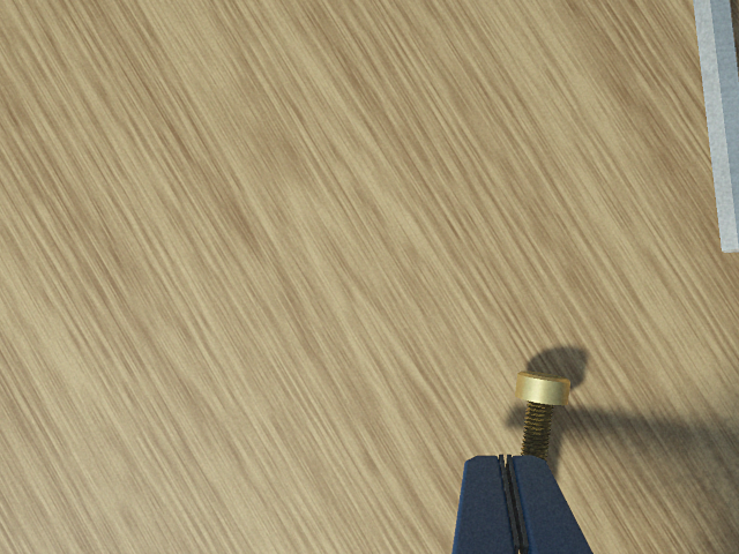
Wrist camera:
**How far does the bolt at (539, 407) lie from the point of view of this shot?
Options: 0.070 meters | 0.136 meters**
0.136 meters

**Can you tell how far the spot at (348, 100) is from the camera?
Options: 0.059 meters | 0.242 meters | 0.094 meters | 0.151 meters**
0.151 meters

**distance from the bolt at (539, 407) to the spot at (60, 172)?
Options: 0.076 meters | 0.124 meters**
0.124 meters

**How far does the camera sit from the spot at (673, 399)?
Options: 0.564 meters | 0.282 meters | 0.141 meters**
0.141 meters

